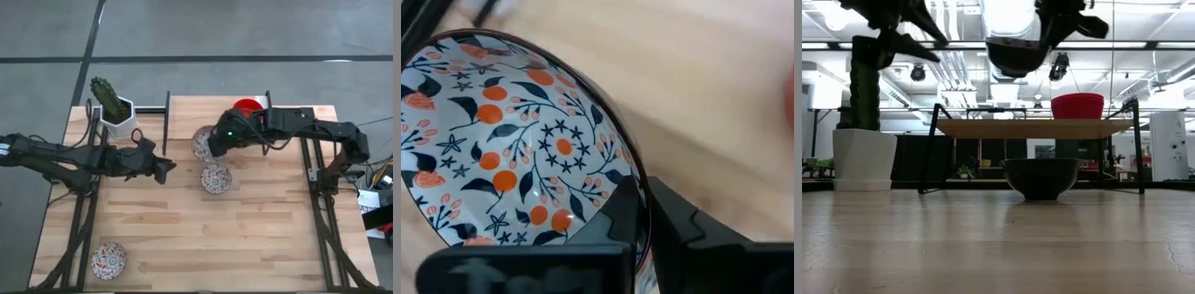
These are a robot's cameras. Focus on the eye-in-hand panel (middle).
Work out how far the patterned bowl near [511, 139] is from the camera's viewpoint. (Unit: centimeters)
15.2 cm
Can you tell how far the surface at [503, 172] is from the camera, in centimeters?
15.6 cm
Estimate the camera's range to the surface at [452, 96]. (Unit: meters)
0.141 m
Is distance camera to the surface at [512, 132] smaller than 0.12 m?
no
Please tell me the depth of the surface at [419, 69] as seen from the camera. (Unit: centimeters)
13.0 cm
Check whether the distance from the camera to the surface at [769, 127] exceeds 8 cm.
yes
